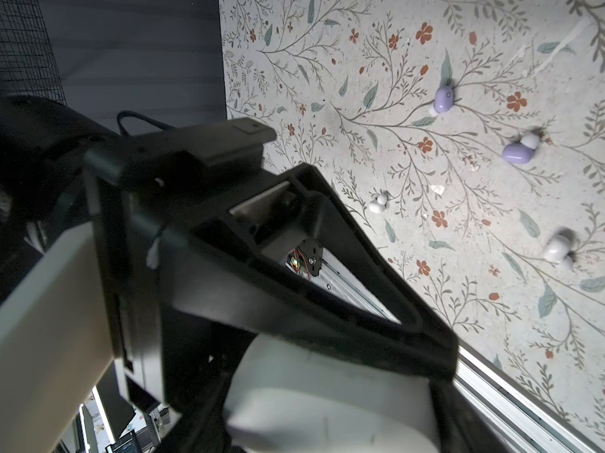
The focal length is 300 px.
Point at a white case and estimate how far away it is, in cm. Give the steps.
Location: (328, 403)
Endpoints: (229, 390), (439, 447)
Apparent span = sqrt((439 - 229)^2 + (447 - 390)^2) = 218 px
Physical span ≈ 5.4 cm
Distance = focal length * physical span / apparent span = 300 * 5.4 / 218 = 7.4 cm
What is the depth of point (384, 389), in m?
0.073
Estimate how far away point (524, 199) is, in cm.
25.4
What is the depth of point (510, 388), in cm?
31.0
